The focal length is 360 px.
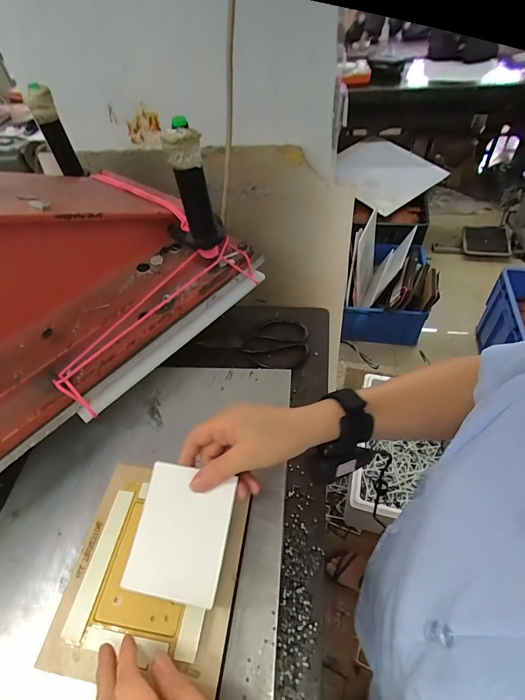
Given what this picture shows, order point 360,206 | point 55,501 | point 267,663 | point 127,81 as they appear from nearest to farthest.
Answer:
1. point 267,663
2. point 55,501
3. point 127,81
4. point 360,206

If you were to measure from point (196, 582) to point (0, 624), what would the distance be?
0.199 m

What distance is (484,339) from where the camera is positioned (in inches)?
73.72

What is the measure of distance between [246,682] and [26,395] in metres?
0.343

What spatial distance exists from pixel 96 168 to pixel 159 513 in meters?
0.631

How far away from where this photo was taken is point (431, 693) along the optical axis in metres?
0.219

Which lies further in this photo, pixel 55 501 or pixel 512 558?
pixel 55 501

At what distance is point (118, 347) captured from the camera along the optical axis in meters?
0.431

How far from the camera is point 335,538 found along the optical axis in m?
1.188

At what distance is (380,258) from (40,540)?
2.221m

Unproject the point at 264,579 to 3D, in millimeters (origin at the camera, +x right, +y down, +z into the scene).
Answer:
(2, 221, 349)

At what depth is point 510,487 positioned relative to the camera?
23.4cm

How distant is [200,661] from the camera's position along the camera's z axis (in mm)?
298

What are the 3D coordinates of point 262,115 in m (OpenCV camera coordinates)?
(-0.001, -0.494, 0.763)

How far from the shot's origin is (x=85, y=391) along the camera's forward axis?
1.335 ft

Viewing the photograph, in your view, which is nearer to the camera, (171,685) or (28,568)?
(171,685)

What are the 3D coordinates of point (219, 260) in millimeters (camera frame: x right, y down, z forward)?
(-59, -123, 496)

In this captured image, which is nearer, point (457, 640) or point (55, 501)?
point (457, 640)

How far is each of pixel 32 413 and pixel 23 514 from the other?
0.402 ft

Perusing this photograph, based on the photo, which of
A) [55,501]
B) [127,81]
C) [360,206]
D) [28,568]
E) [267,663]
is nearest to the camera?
[267,663]

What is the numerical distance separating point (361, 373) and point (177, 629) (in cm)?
142.0

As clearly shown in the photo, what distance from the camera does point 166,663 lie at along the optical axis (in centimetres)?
27.0

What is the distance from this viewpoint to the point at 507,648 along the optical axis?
194 millimetres
